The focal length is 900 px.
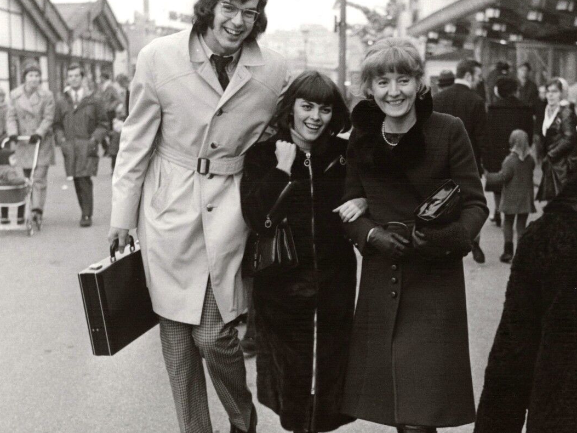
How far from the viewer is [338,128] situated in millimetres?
3226

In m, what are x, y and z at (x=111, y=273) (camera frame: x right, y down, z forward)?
(-0.63, 0.20, 3.21)

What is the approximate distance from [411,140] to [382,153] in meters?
0.10

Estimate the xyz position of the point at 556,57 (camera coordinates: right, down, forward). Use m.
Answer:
(5.01, -2.96, 16.67)

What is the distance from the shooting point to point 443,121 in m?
3.01

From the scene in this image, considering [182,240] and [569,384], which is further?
[182,240]

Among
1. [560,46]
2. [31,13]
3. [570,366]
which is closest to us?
[570,366]

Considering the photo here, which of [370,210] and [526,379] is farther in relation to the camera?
[370,210]

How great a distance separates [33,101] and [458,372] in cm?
812

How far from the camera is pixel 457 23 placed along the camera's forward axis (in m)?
16.8

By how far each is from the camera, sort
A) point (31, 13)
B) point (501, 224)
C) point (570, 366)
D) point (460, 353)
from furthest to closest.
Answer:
point (501, 224), point (31, 13), point (460, 353), point (570, 366)

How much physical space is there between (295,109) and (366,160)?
352 mm

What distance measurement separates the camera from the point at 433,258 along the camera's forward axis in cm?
293

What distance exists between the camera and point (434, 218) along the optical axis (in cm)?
286

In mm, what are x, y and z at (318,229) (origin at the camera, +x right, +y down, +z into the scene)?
(105, 48, 3167)

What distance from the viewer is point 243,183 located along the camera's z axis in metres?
3.27

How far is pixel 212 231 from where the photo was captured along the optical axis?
130 inches

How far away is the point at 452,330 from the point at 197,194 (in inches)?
41.4

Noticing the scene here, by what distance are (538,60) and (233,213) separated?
1499cm

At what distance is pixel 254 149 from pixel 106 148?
8582 millimetres

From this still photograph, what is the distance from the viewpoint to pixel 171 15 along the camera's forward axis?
469 centimetres

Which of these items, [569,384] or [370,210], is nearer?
[569,384]

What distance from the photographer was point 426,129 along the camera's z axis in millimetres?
2995
